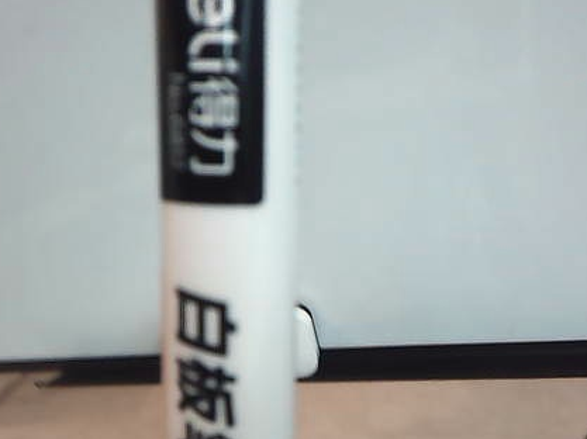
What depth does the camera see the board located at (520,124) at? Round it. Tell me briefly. Maybe 41 centimetres.
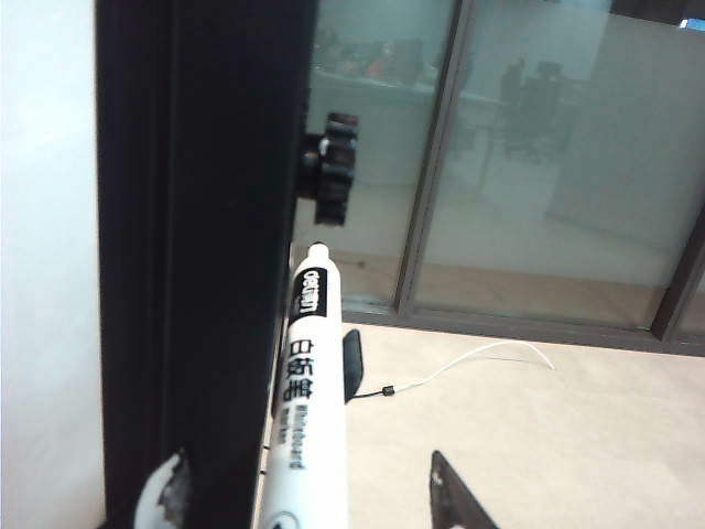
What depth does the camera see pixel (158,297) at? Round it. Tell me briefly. Maybe 9 centimetres.
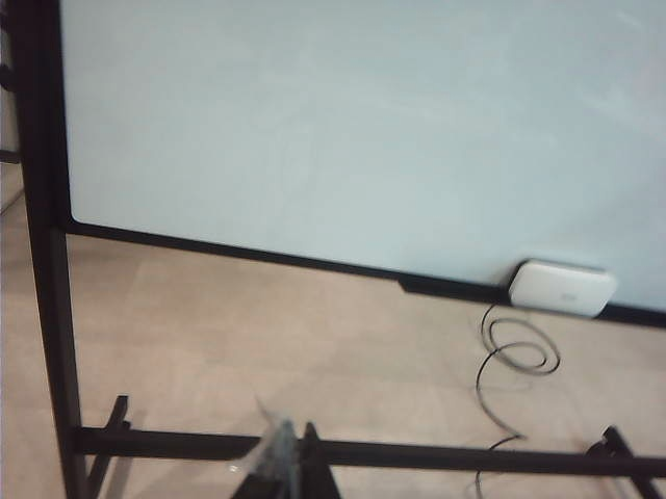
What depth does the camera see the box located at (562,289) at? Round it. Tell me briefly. Maybe 58 centimetres.
